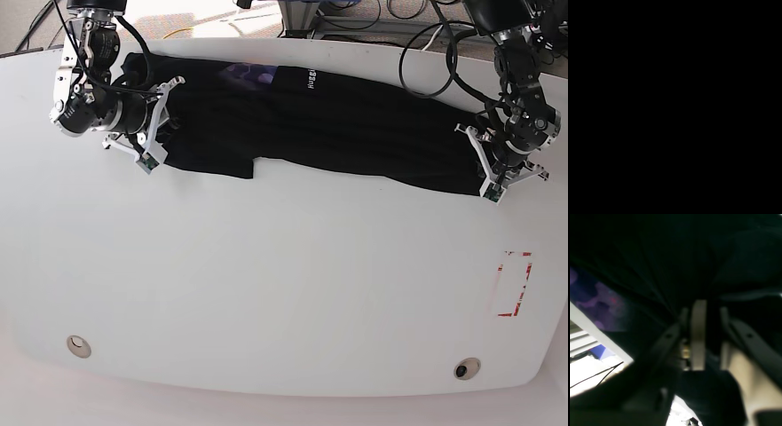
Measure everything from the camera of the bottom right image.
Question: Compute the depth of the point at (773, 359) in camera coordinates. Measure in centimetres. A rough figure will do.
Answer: 6 centimetres

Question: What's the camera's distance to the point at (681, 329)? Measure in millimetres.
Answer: 95 millimetres

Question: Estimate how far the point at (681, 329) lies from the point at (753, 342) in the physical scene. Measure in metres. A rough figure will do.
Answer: 0.04 metres

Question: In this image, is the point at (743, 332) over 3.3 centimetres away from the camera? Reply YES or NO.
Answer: YES

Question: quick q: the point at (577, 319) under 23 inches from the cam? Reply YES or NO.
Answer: YES

